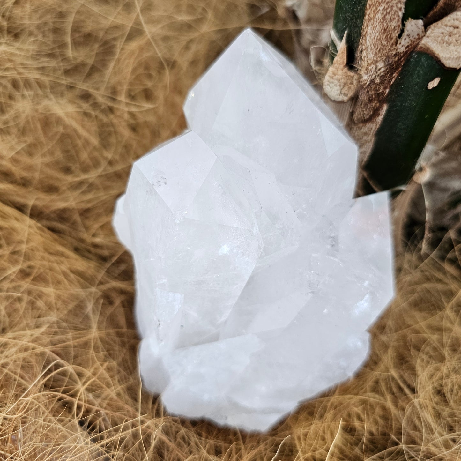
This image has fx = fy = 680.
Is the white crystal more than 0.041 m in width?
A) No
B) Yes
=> B)
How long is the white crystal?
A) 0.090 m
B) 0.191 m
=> A)
